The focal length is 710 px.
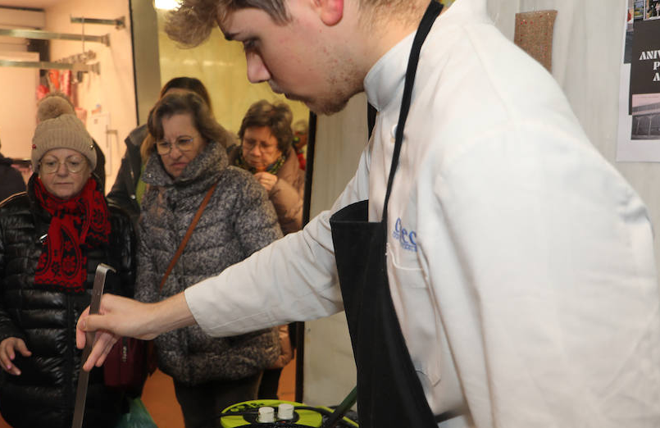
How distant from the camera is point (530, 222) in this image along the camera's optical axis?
688 millimetres

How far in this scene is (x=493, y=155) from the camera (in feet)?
2.34

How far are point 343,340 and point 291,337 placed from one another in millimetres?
1832

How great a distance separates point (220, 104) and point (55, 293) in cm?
310

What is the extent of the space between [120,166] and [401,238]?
10.8 ft

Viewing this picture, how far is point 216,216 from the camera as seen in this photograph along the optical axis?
260cm

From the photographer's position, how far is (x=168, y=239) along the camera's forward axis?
8.54 feet

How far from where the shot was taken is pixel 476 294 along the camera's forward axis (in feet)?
2.30

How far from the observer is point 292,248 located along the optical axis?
1.40 m

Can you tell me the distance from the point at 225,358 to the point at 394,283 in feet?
5.96

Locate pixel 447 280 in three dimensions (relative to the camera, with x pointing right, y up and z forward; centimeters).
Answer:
(12, -7, 75)

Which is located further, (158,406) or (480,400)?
(158,406)

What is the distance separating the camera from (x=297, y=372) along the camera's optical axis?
2.41 m

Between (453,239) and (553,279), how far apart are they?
10 cm

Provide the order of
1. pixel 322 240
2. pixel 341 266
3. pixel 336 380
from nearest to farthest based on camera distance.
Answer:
1. pixel 341 266
2. pixel 322 240
3. pixel 336 380

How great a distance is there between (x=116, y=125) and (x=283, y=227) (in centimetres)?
141

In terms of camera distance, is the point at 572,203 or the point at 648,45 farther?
the point at 648,45

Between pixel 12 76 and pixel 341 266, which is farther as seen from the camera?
pixel 12 76

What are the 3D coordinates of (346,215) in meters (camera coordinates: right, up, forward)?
(0.02, 0.00, 1.10)

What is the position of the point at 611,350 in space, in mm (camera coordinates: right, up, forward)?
(256, -127, 686)

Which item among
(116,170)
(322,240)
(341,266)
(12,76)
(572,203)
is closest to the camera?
(572,203)

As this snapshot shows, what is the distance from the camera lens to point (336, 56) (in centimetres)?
96

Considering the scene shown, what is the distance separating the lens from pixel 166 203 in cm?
265
